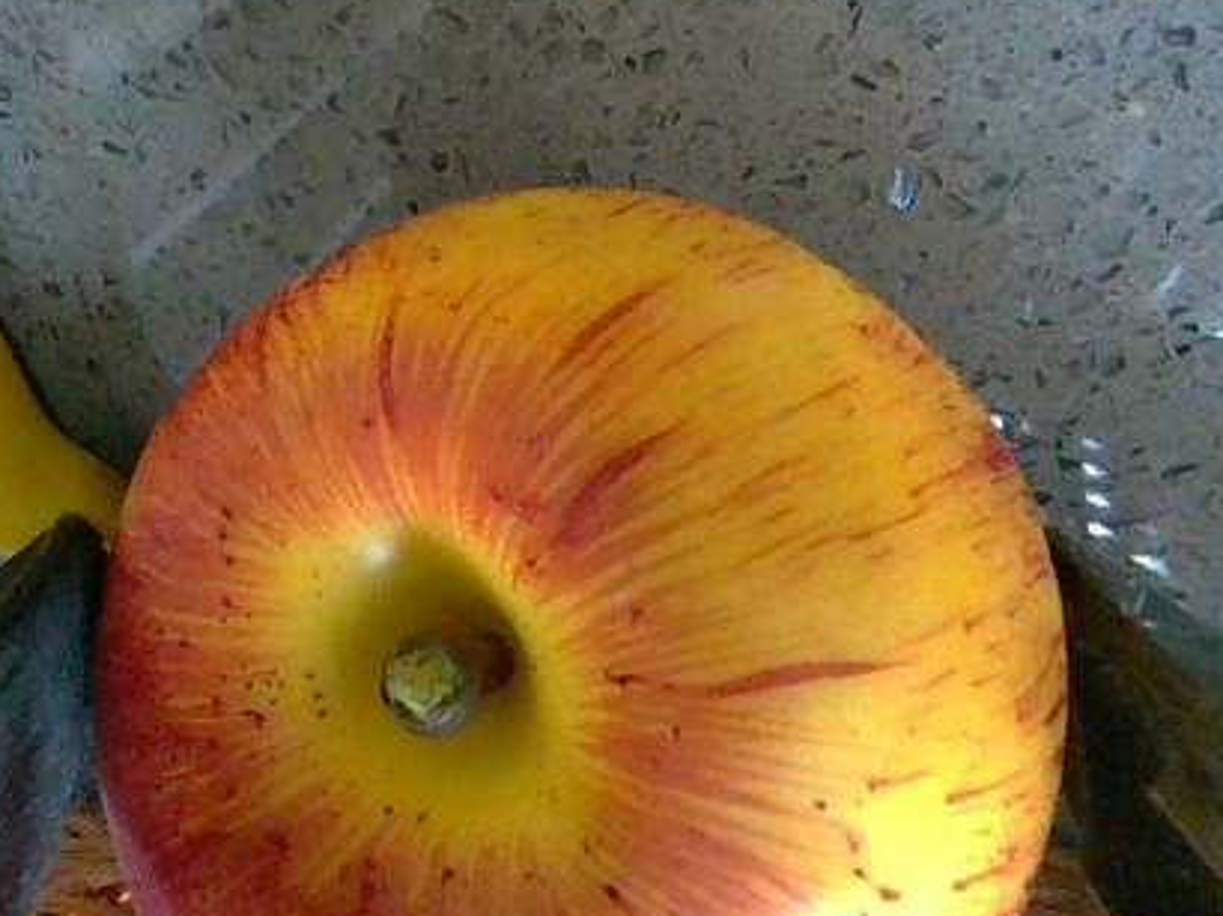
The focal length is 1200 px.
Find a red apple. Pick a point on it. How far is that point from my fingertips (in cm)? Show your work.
Where the fingertips would meet: at (544, 561), depth ≈ 10.2 cm
Red apple: at (583, 637), depth ≈ 7.1 cm
Ahead = object depth − fingertip depth = 7.1 − 10.2 = -3.1 cm
Right of the fingertips ≈ 0.0 cm
Down from the fingertips ≈ -0.2 cm
Total distance = √(ahead² + right² + down²) = √((-3.1)² + 0.0² + (-0.2)²) = 3.1 cm
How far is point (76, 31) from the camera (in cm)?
13.0
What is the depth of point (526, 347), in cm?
7.5
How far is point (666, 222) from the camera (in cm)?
8.0
